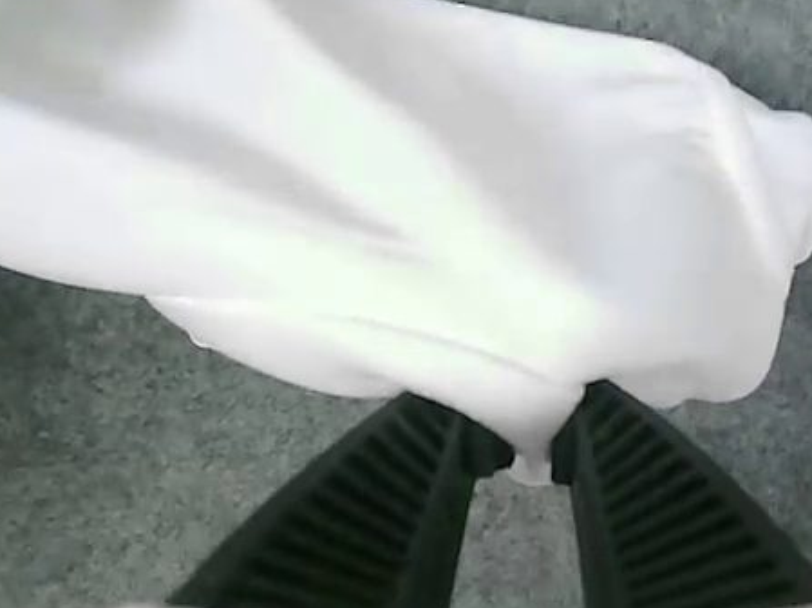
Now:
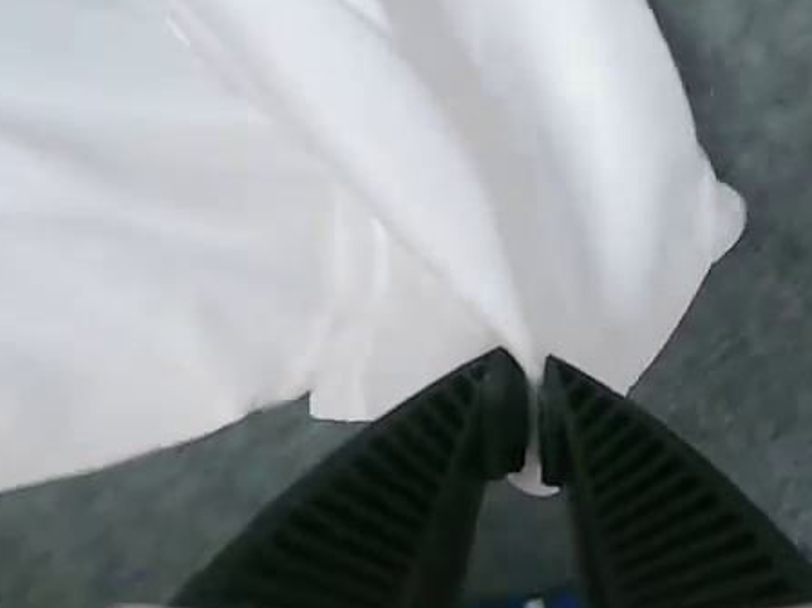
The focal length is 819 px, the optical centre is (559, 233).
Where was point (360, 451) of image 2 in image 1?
on the gripper
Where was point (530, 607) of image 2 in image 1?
out of view
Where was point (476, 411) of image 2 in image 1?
on the gripper
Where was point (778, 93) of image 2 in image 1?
out of view
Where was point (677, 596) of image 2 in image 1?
on the gripper
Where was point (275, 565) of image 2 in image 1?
on the gripper
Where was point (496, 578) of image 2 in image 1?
out of view
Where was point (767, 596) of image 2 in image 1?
on the gripper
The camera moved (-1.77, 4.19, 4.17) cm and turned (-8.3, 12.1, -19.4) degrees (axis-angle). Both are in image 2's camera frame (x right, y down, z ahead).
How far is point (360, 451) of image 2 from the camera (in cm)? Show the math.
Same point in image 1: it moves with the camera, so can't triangulate
Depth ≈ 10.3 cm
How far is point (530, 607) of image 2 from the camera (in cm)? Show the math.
Same point in image 1: out of view, so can't triangulate
Depth ≈ 27.4 cm
